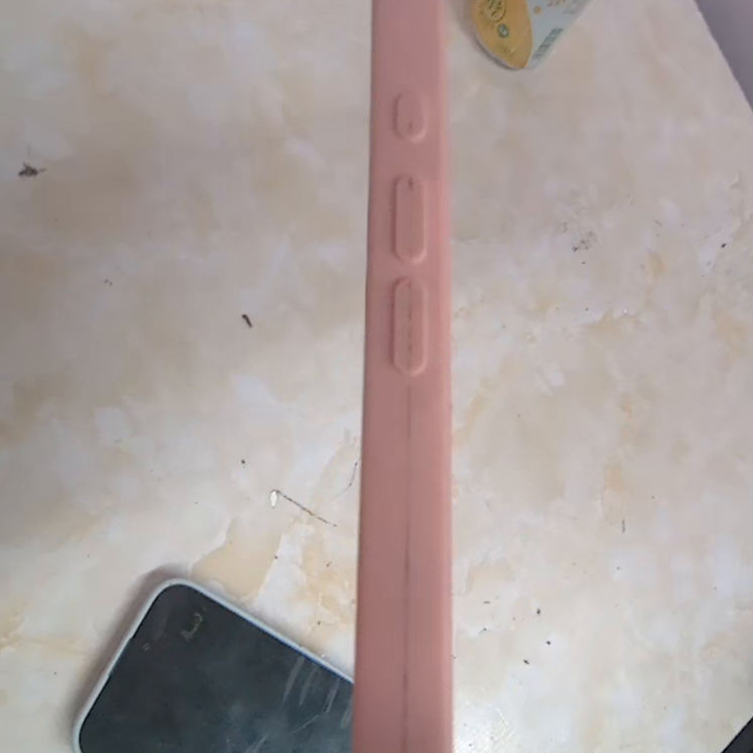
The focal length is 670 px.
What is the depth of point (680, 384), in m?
0.46
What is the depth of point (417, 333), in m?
0.08
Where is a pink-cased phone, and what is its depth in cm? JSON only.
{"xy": [402, 665], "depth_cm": 7.3}
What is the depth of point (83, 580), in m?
0.28
